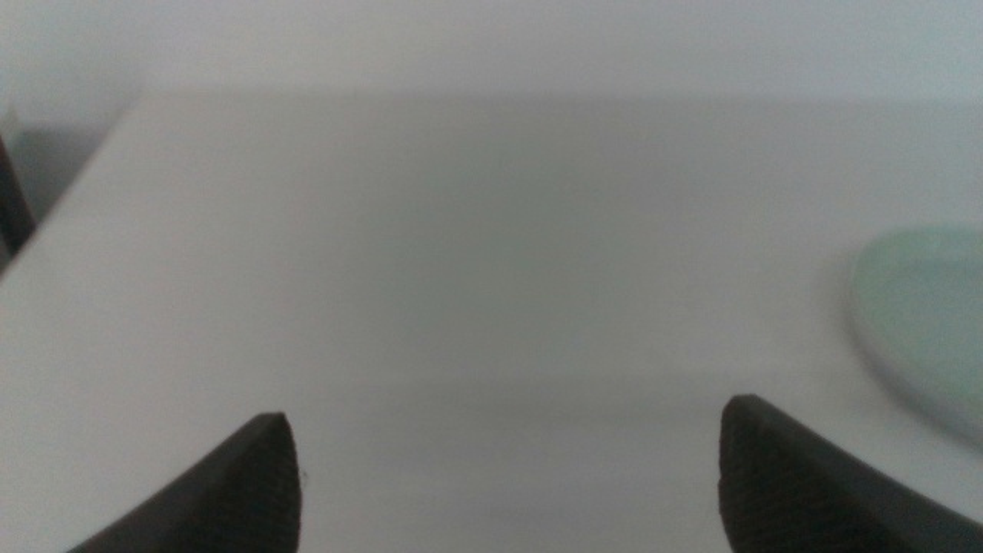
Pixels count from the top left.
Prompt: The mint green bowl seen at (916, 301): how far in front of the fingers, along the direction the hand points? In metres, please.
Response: About 0.263 m.

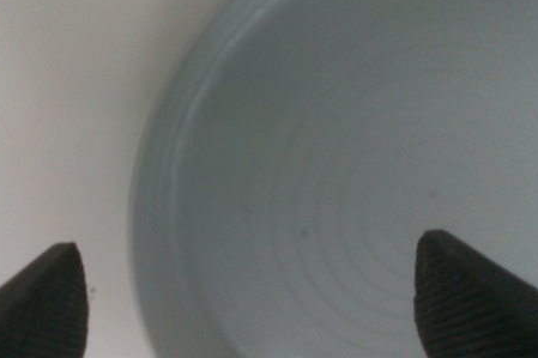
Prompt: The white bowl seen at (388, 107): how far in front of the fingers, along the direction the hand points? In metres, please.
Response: About 0.059 m.

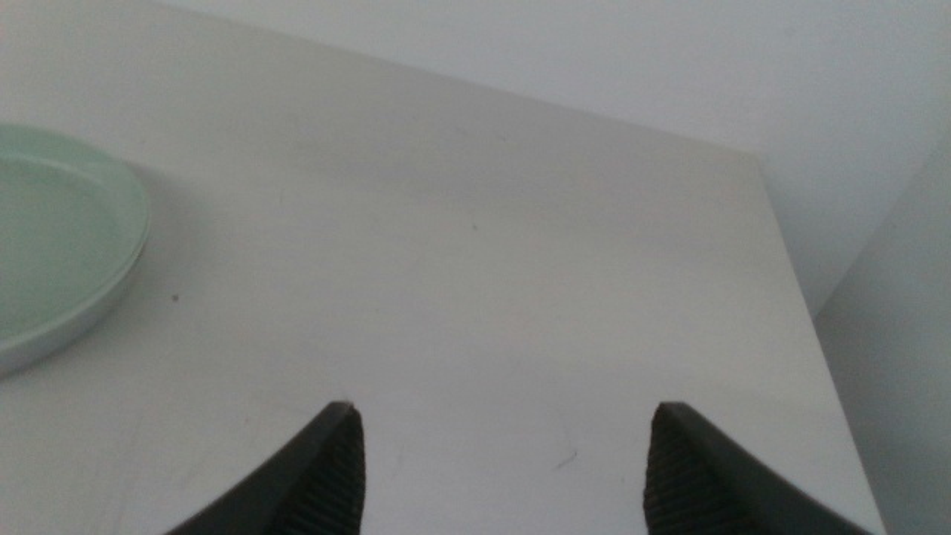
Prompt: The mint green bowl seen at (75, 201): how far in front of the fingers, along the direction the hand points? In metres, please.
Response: About 0.275 m.

